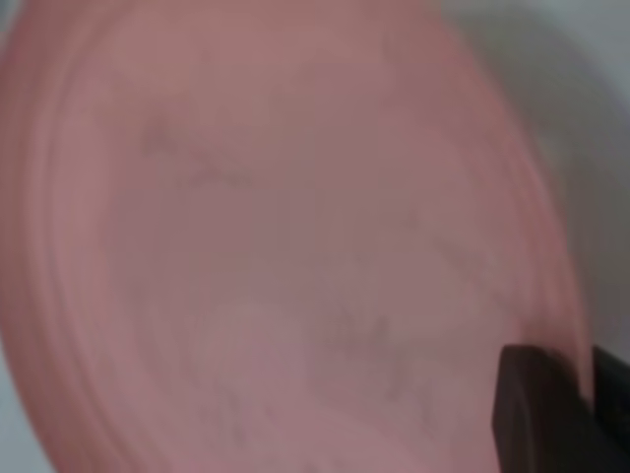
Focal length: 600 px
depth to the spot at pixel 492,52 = 14.9 cm
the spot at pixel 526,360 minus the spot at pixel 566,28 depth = -2.2 cm
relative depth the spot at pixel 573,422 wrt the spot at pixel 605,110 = -3.7 cm
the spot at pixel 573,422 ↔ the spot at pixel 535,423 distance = 0.7 cm
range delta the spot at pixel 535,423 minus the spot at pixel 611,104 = -3.8 cm
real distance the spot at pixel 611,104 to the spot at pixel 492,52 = 3.2 cm
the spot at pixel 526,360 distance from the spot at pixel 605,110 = 6.0 cm
